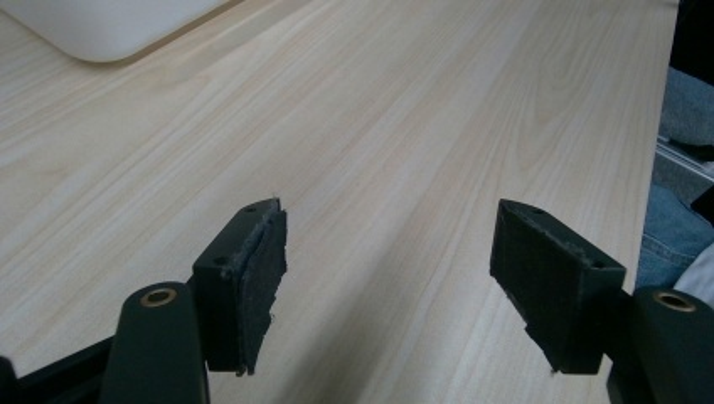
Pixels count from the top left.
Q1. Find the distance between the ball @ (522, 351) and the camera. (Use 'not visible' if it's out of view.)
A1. not visible

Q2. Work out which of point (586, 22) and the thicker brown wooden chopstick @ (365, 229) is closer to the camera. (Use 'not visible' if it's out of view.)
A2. not visible

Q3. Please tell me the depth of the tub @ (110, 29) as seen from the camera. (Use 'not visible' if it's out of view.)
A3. around 0.174 m

